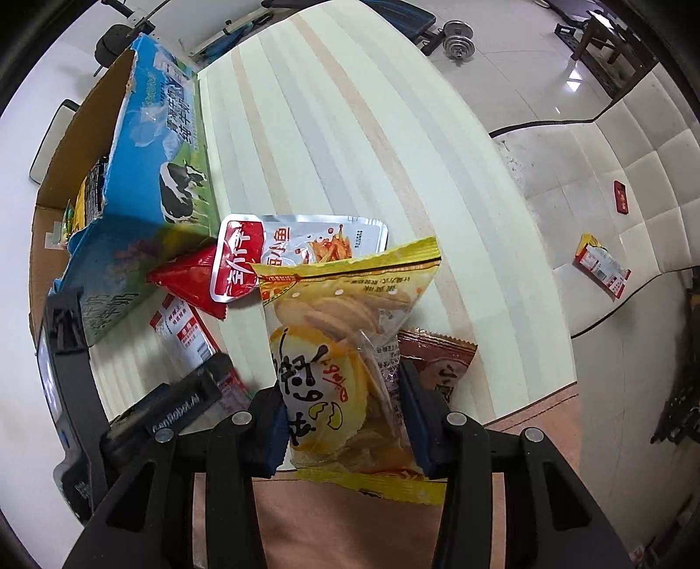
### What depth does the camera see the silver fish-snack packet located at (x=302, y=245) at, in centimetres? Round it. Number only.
18

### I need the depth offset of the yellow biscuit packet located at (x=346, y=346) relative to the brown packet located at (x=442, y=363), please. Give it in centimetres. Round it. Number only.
-6

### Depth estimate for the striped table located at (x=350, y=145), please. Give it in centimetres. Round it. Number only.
17

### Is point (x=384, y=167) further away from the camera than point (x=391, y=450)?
yes

